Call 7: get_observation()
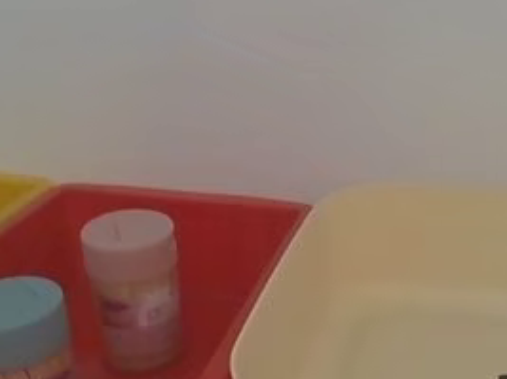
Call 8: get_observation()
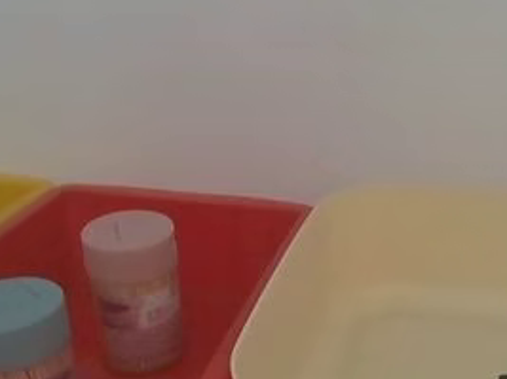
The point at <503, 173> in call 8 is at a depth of 490mm.
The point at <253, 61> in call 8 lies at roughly 520mm from the camera.
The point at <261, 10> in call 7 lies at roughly 505mm from the camera.
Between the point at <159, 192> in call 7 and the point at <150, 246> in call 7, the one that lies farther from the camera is the point at <159, 192> in call 7.
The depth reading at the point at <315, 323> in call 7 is 433mm.
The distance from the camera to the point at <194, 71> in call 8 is 535mm.
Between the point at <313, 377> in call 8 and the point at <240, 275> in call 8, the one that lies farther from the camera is the point at <240, 275> in call 8.
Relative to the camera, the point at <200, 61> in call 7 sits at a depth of 531mm.
